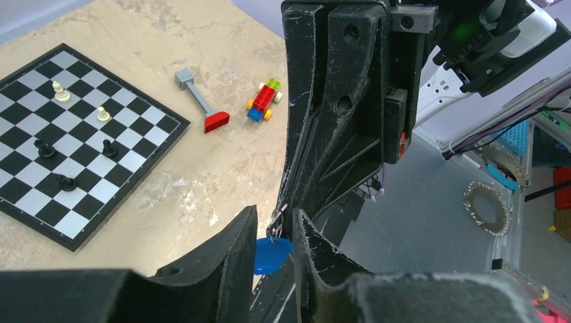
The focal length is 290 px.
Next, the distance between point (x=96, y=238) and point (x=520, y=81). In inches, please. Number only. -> 37.1
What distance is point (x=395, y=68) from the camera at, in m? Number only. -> 0.160
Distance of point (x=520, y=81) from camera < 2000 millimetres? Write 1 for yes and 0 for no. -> 1
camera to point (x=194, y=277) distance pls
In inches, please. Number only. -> 2.5
